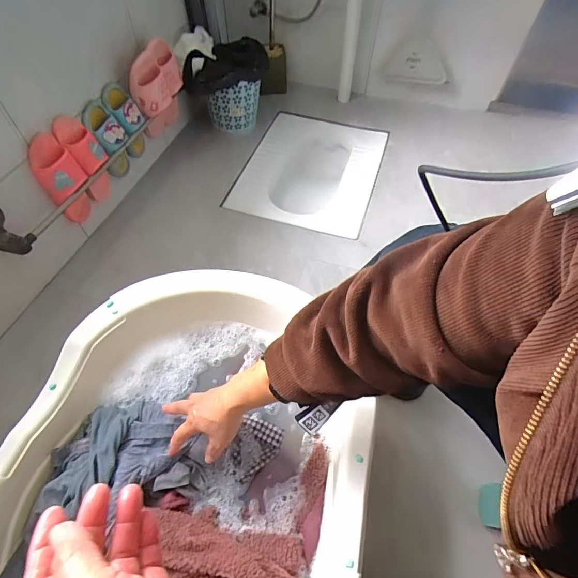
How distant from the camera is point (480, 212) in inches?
42.70

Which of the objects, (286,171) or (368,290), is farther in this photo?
(286,171)

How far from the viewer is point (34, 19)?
101.1cm

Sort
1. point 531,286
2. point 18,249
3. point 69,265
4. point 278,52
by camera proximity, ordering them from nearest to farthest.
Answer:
point 531,286
point 18,249
point 69,265
point 278,52

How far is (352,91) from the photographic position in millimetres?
1439

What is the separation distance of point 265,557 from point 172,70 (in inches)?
47.60

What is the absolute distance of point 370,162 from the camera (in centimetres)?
130.1

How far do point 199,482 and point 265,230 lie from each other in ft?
2.285

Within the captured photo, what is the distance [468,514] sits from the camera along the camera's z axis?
2.036 feet

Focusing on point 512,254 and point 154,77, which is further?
point 154,77

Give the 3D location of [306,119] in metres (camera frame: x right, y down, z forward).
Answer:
(0.069, -0.658, 1.395)

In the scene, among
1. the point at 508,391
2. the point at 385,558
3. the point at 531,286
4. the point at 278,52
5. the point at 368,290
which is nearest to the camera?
the point at 531,286

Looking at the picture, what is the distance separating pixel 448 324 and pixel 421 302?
2.5 centimetres

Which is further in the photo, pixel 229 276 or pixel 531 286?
pixel 229 276

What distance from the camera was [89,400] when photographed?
68.7 centimetres

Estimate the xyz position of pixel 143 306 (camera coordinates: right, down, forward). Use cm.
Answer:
(-26.6, 3.2, 65.6)

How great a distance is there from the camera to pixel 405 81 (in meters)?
1.383

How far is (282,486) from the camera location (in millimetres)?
562

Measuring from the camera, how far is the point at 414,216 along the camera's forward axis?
1.106 meters

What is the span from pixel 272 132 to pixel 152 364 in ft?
3.449

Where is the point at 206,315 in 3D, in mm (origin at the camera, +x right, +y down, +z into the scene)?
(-163, 53, 707)

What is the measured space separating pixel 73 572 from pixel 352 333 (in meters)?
0.241

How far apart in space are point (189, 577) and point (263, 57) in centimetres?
148.7
